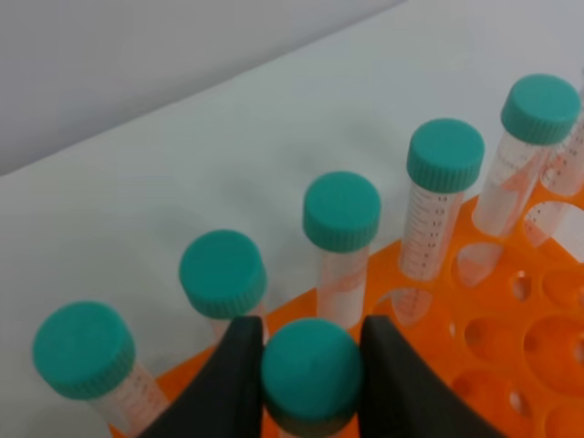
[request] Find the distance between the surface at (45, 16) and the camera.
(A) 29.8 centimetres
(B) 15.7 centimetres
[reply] (A)
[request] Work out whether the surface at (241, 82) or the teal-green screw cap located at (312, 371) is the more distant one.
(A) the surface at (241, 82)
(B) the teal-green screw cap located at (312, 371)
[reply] (A)
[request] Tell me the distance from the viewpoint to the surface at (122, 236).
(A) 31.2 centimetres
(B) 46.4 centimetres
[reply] (A)
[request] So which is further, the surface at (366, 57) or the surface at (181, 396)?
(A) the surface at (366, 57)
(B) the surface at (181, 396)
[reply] (A)
